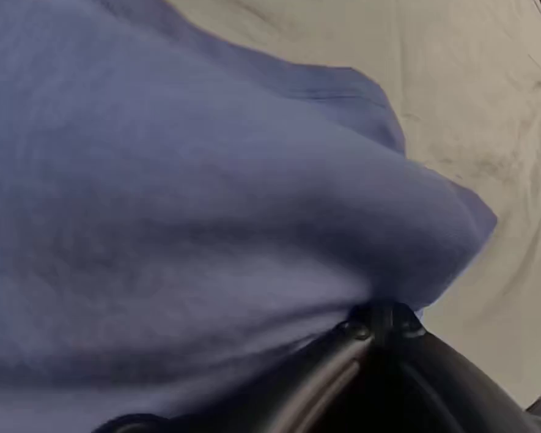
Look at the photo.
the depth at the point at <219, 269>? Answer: Roughly 97mm.
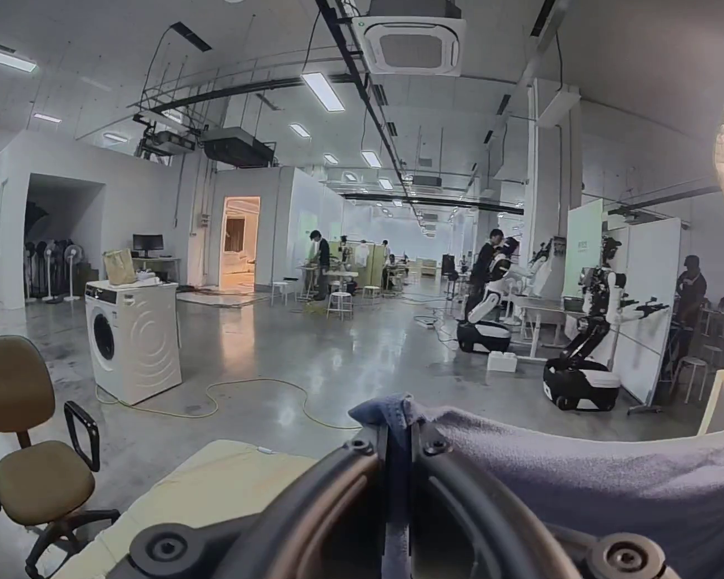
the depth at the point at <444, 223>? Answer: Roughly 7252mm.
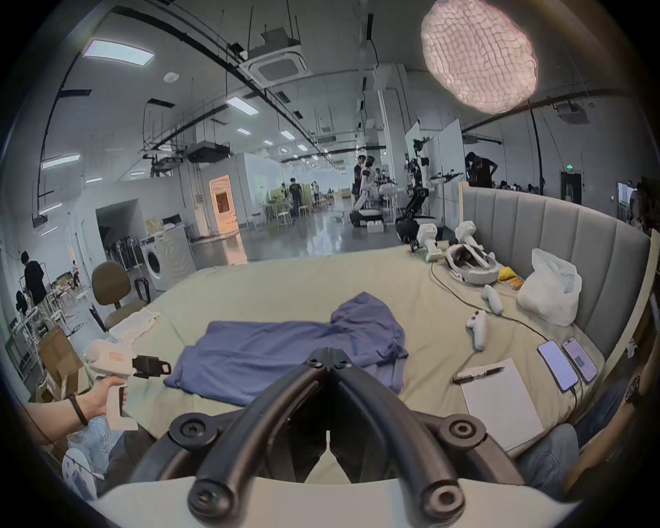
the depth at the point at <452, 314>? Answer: Roughly 508mm.
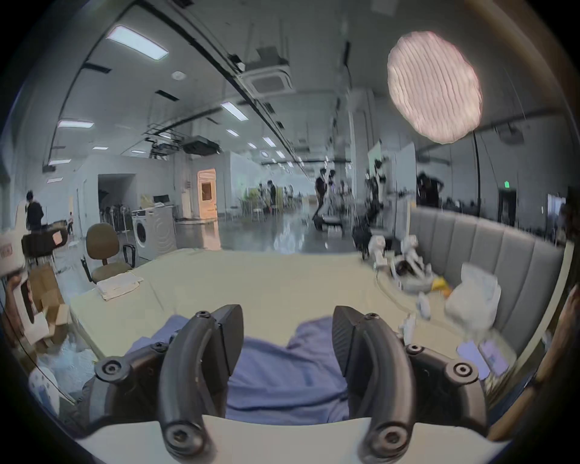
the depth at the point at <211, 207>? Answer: Roughly 7360mm.
